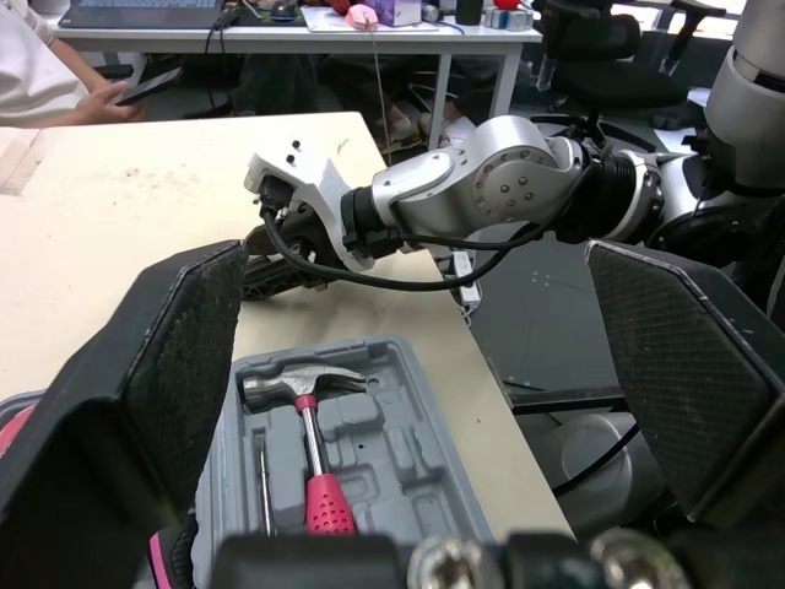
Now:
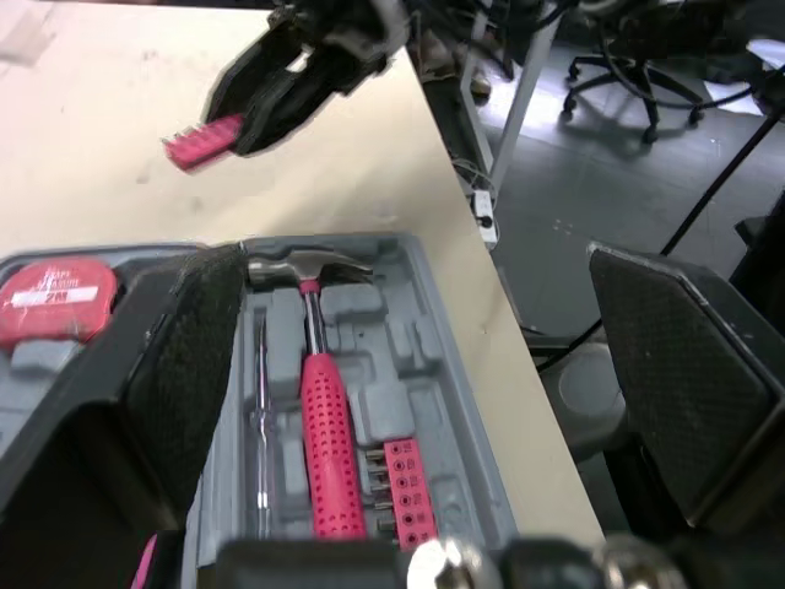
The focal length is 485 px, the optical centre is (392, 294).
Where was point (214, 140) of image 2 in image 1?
hidden
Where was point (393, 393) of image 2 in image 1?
[399, 509]
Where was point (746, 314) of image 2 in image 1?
on the gripper
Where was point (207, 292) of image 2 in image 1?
on the gripper
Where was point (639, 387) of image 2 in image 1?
on the gripper
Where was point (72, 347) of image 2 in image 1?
hidden
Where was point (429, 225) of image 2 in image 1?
[415, 320]
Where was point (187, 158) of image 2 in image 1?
hidden
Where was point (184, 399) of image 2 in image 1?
on the gripper
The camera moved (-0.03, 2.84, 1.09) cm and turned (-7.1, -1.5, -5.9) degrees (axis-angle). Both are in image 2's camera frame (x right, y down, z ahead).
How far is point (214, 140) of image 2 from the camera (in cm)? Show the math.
Same point in image 1: hidden, so can't triangulate
Depth ≈ 23.3 cm
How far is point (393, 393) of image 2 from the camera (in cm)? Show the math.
Same point in image 1: (399, 509)
Lens distortion: small
Without the rotation = (399, 509) rotated by (7.1, 1.5, 5.9) degrees = (393, 441)
Disparity in y = 441 − 393 = 48 px
Pixels from centre = 441 − 294 = 147 px
Depth = (focal length × move down − pixels from centre × move ahead) / disparity = (485 × 2.84 − 147 × 1.09) / 48 = (1377.4 − 160.23) / 48 = 1217.17 / 48 = 25.4 cm
